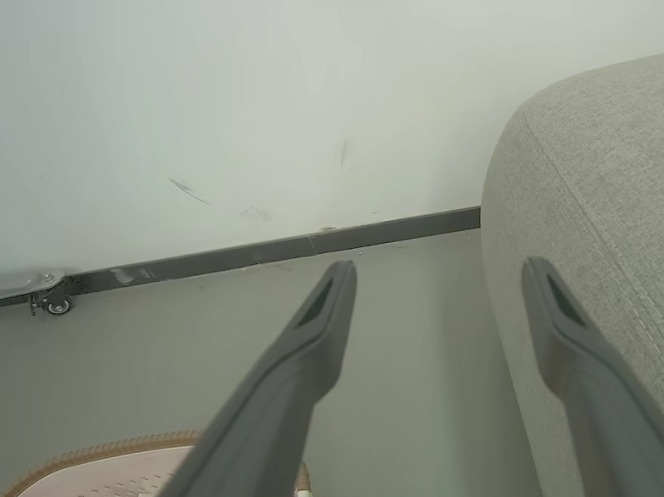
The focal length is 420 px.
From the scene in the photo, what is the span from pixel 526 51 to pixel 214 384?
64.5 centimetres

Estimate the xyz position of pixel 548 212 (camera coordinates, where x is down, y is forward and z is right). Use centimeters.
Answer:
(-2.6, 26.1, 14.1)

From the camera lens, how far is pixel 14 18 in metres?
0.624

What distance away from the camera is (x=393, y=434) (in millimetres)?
505

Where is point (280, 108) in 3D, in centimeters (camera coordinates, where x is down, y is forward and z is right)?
(-20.0, 65.3, -7.0)

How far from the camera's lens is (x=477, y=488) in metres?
0.427

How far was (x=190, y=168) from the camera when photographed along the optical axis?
731mm

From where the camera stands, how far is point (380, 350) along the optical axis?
609 mm

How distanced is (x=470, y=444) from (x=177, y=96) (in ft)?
2.005

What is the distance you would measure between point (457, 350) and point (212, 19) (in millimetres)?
536

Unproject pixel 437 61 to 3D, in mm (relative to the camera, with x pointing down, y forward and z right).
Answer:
(-255, 581, 143)

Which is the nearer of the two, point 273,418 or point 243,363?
point 273,418

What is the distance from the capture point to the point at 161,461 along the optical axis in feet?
1.411

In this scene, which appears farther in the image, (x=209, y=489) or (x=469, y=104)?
(x=469, y=104)

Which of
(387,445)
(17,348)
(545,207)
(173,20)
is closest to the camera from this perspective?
(545,207)

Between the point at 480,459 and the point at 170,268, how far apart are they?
656mm

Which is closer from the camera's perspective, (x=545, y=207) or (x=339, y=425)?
(x=545, y=207)

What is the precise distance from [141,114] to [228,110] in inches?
4.97

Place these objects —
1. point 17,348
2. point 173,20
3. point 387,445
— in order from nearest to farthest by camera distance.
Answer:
point 387,445 < point 173,20 < point 17,348

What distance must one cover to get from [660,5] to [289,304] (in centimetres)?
68.2

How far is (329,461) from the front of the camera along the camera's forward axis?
0.506 m

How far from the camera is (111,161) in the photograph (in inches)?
29.05

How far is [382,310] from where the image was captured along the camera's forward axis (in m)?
0.665
